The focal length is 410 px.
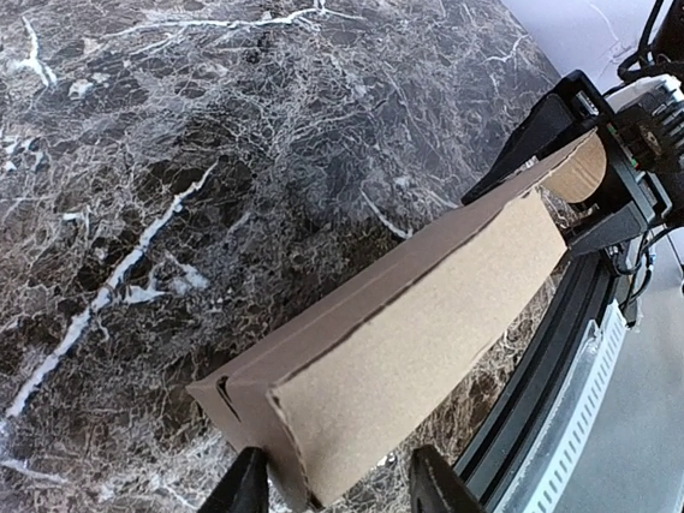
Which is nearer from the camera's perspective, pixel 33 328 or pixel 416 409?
pixel 416 409

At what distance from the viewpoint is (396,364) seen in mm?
127

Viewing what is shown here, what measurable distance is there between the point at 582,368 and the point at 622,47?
0.524m

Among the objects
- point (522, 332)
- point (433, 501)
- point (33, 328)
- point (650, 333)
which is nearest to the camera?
point (433, 501)

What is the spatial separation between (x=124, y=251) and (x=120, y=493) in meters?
0.120

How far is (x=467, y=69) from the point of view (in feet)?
1.290

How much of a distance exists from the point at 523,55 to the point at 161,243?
526 mm

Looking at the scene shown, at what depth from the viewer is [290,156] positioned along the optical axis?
0.829 feet

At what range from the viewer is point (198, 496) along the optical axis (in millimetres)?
170

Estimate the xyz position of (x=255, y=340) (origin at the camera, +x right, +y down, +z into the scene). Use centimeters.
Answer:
(-4.5, 4.4, 20.9)

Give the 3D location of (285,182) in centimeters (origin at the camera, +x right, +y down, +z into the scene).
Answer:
(-3.4, -4.5, 24.5)

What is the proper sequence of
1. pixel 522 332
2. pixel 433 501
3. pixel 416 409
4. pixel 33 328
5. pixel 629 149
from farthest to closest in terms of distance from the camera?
1. pixel 522 332
2. pixel 629 149
3. pixel 33 328
4. pixel 416 409
5. pixel 433 501

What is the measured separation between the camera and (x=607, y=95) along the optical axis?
22.1 cm

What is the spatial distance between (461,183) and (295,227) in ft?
0.514

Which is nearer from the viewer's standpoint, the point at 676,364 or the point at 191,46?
the point at 191,46

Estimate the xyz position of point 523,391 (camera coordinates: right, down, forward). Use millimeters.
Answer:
(143, 106, 293)

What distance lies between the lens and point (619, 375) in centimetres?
37.3

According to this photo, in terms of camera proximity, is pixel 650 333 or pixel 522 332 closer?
pixel 522 332

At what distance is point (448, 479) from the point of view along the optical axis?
0.073m

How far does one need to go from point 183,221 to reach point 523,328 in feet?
0.876

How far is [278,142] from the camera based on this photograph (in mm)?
251

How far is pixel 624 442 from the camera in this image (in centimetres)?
35.2

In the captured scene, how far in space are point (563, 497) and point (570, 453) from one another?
0.135 ft
